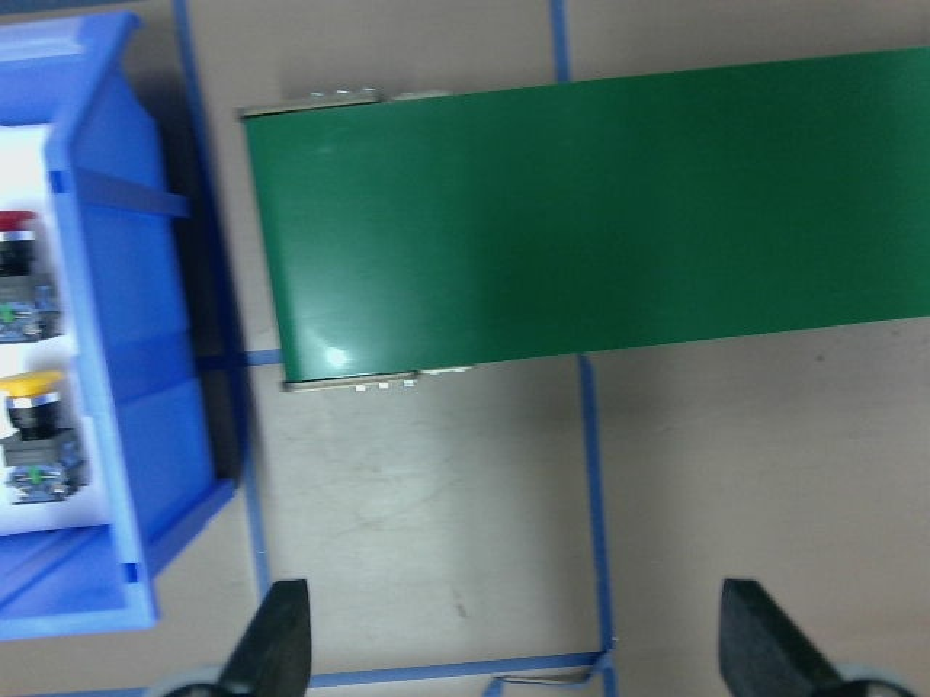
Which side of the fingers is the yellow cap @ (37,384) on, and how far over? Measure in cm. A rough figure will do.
28 cm left

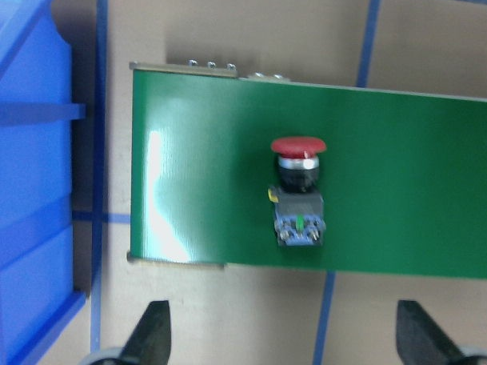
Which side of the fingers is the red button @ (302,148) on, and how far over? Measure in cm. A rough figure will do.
2 cm right

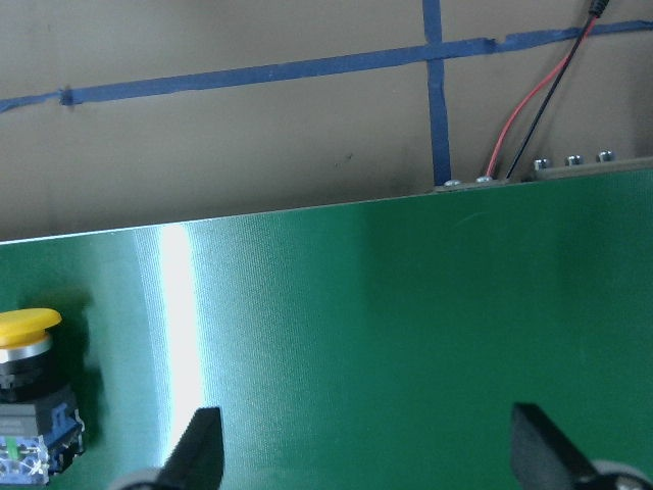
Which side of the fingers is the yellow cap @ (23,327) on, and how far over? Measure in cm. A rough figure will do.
16 cm left

